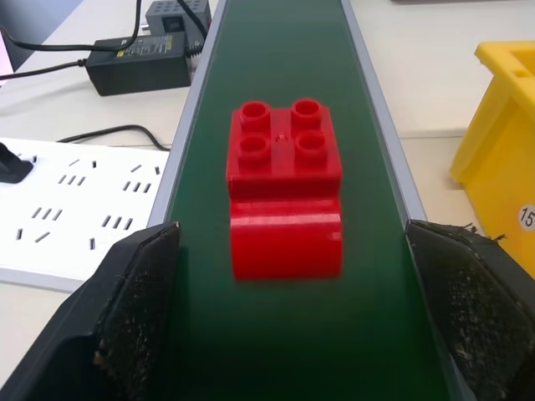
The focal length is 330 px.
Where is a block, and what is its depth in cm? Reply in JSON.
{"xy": [284, 196], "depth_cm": 9.7}
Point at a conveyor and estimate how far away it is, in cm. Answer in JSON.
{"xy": [276, 76], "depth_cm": 17.6}
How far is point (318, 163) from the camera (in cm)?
9.3
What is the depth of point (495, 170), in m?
0.175
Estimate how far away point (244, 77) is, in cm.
17.8
